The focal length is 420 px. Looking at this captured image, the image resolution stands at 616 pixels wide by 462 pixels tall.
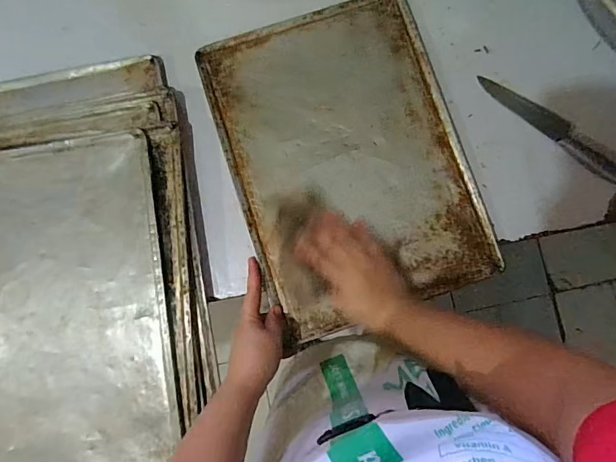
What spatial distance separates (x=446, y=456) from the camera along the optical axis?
0.253m

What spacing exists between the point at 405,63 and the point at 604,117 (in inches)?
14.08

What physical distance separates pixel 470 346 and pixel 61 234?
21.74 inches

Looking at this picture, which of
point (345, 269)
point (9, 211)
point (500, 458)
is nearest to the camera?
point (500, 458)

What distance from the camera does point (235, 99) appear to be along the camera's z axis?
625mm

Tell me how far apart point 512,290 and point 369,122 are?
1.020 feet

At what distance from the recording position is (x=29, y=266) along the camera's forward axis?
0.616 m

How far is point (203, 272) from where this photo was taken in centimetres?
60.7

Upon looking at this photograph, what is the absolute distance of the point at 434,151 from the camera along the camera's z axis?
0.596 m

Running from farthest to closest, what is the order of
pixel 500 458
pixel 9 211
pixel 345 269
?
pixel 9 211
pixel 345 269
pixel 500 458

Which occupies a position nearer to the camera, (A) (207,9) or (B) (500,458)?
(B) (500,458)

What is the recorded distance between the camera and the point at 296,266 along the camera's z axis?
1.889 feet

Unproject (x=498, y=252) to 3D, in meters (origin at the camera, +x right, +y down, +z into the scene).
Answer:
(0.269, 0.028, 0.580)

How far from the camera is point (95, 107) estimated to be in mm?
645

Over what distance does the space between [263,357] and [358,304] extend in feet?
0.435

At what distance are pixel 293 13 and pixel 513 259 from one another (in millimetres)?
495

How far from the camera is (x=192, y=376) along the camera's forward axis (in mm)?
592

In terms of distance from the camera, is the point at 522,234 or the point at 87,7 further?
the point at 87,7

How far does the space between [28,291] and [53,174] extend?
161 millimetres

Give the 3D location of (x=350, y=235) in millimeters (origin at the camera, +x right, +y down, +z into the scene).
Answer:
(60, 4, 584)

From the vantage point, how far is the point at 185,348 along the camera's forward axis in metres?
0.594

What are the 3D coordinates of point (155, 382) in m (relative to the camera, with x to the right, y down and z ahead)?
(-0.194, 0.193, 0.593)
